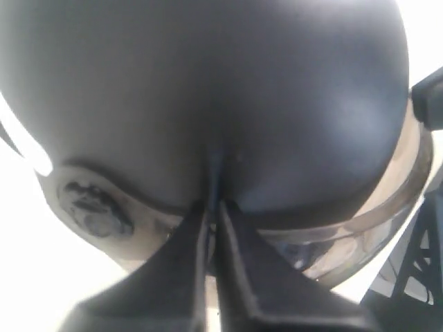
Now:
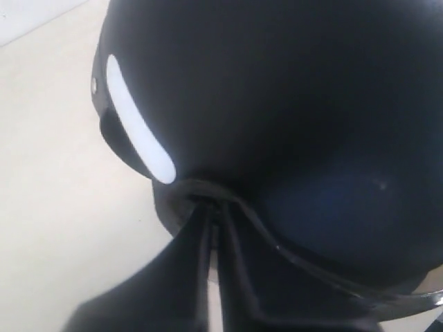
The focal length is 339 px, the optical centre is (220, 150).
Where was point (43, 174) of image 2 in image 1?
out of view
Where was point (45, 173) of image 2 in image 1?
out of view
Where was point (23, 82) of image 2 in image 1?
out of view
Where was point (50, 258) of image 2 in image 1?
out of view
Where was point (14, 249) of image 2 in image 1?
out of view
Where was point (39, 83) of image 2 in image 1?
out of view
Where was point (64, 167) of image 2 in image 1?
out of view
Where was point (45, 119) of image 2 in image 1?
out of view
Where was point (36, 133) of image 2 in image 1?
out of view
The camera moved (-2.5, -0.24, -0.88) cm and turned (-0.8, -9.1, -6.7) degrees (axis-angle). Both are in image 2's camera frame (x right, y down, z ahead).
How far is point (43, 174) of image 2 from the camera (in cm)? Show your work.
Match in image 1: out of view, so can't triangulate
Estimated depth ≈ 49.6 cm
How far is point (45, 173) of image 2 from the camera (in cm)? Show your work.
Match in image 1: out of view, so can't triangulate
Estimated depth ≈ 49.7 cm
